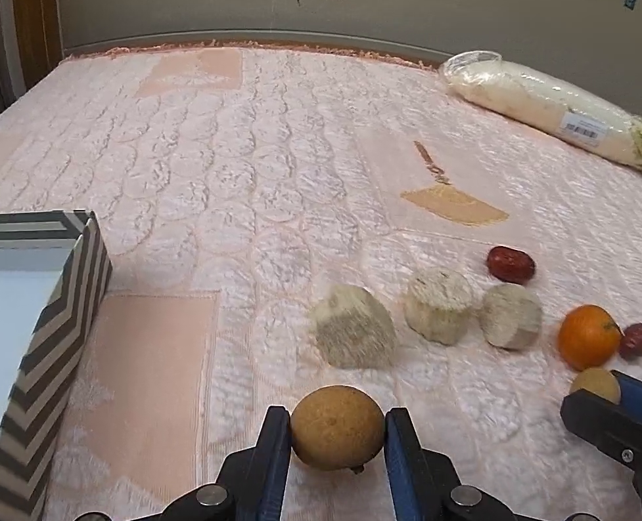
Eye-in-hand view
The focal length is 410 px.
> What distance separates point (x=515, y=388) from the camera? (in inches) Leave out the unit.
6.2
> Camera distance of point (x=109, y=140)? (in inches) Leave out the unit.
10.6
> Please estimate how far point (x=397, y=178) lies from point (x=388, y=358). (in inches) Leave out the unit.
5.8
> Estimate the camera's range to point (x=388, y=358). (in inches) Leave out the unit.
6.2
